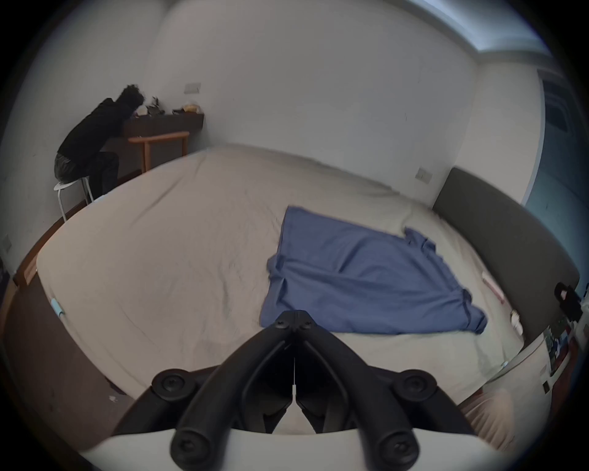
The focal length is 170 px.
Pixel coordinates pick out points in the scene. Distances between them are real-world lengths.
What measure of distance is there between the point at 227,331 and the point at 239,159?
90.0 cm

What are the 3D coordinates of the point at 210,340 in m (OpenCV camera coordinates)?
(-0.119, 0.148, 0.200)

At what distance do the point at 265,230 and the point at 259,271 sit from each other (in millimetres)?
136

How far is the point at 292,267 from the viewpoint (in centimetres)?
34.8

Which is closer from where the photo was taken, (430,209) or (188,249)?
(188,249)

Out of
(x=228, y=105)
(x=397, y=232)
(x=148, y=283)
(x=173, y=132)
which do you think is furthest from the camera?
(x=228, y=105)

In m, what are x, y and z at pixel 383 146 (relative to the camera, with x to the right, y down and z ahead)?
(0.718, -0.726, 1.167)

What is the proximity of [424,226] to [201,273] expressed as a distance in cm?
106.9

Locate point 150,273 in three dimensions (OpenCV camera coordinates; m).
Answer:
(-0.264, 0.069, 0.243)

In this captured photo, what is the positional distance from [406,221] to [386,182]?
2.330 ft

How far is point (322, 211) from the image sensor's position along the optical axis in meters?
0.597

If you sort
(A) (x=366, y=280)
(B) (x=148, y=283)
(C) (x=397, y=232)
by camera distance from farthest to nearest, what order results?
(C) (x=397, y=232), (A) (x=366, y=280), (B) (x=148, y=283)

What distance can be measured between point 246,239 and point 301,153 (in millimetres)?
1128

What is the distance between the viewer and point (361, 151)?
1.222 meters

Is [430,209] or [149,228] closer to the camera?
[149,228]

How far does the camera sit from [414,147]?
1122mm

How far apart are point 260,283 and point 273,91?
138.0cm

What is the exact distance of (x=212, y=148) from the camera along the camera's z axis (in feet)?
3.337

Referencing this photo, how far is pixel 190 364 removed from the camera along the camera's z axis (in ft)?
0.532

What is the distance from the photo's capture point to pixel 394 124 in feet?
3.441

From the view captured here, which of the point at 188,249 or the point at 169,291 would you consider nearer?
the point at 169,291

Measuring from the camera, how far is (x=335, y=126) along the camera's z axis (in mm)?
1136

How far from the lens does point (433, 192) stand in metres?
1.305
